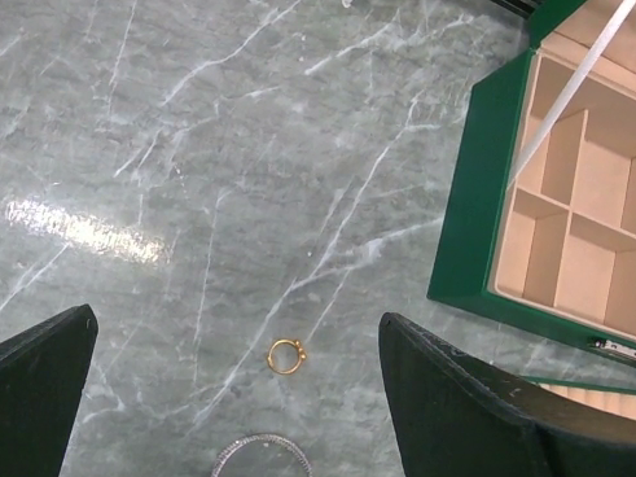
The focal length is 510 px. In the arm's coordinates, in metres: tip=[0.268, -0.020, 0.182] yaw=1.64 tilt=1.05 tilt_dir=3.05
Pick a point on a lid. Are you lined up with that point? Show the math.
Lid: at (577, 11)
Spot straight below the gripper: (170, 326)
Gap right in the picture ~ 0.232 m
Gap up in the picture ~ 0.195 m
Picture right, in the arm's axes = (cos(yaw), sin(yaw)) = (cos(1.64), sin(1.64)) = (-0.069, 0.998)
Picture up, in the arm's axes = (-sin(yaw), cos(yaw)) = (-0.998, -0.069)
Move = gap right * picture right + gap up * picture up = 0.232 * (-0.069, 0.998) + 0.195 * (-0.998, -0.069) = (-0.211, 0.218) m
New position = tip + move = (0.268, -0.020) + (-0.211, 0.218) = (0.057, 0.198) m
Length of the move = sqrt((-0.211)**2 + 0.218**2) = 0.303 m
Lined up (within 0.02 m)? 0.303 >= 0.02, so no
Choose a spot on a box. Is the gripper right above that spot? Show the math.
Box: at (555, 250)
Spot straight below the gripper: (170, 326)
Gap right in the picture ~ 0.267 m
Gap up in the picture ~ 0.057 m
Picture right, in the arm's axes = (cos(yaw), sin(yaw)) = (cos(1.64), sin(1.64)) = (-0.069, 0.998)
Picture up, in the arm's axes = (-sin(yaw), cos(yaw)) = (-0.998, -0.069)
Move = gap right * picture right + gap up * picture up = 0.267 * (-0.069, 0.998) + 0.057 * (-0.998, -0.069) = (-0.075, 0.263) m
New position = tip + move = (0.268, -0.020) + (-0.075, 0.263) = (0.193, 0.243) m
Length of the move = sqrt((-0.075)**2 + 0.263**2) = 0.273 m
Lined up (within 0.02 m)? 0.273 >= 0.02, so no
